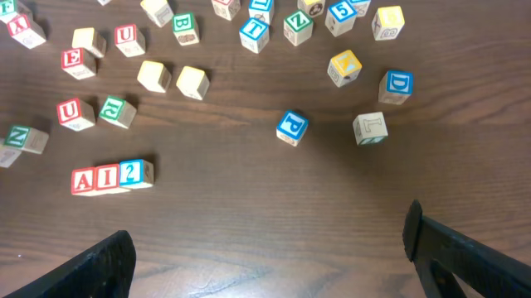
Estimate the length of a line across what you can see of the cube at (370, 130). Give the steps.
Actual span ≈ 3.6 cm
Endpoints: (367, 114), (373, 143)
Apparent span = √((373 - 367)² + (143 - 114)²) = 30 px
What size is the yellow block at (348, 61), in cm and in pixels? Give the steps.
Actual span ≈ 2.9 cm
Endpoints: (336, 68), (356, 58)
Apparent span = √((356 - 336)² + (68 - 58)²) = 22 px
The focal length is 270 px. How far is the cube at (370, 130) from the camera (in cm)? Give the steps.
Depth = focal length × actual span / apparent span = 270 × 3.6 / 30 = 32.4 cm
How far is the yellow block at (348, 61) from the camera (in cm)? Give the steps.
Depth = focal length × actual span / apparent span = 270 × 2.9 / 22 = 35.6 cm
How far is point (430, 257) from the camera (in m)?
0.08
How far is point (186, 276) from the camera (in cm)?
31.7
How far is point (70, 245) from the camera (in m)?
0.34
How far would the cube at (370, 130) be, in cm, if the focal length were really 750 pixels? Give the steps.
Depth = focal length × actual span / apparent span = 750 × 3.6 / 30 = 90.0 cm
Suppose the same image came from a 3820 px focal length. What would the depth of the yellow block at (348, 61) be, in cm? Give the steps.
Depth = focal length × actual span / apparent span = 3820 × 2.9 / 22 = 503.5 cm
